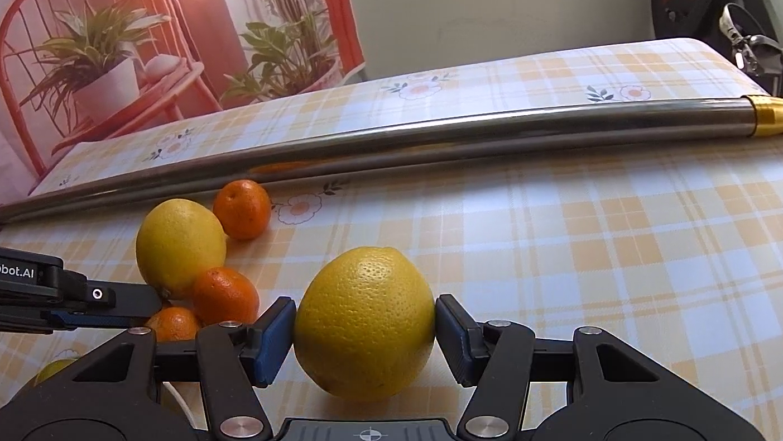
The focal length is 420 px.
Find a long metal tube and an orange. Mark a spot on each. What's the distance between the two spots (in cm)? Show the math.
Long metal tube: at (680, 119), depth ~ 20.8 cm
Orange: at (243, 205), depth ~ 25.2 cm
Difference in the image plane ~ 28.4 cm
Depth difference = 25.2 - 20.8 = 4.4 cm
Distance = sqrt(difference in the image plane**2 + depth difference**2) = sqrt(28.4**2 + 4.4**2) = 28.7 cm
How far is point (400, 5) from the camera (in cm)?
120.5
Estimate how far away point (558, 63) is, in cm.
34.3
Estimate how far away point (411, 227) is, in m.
0.24
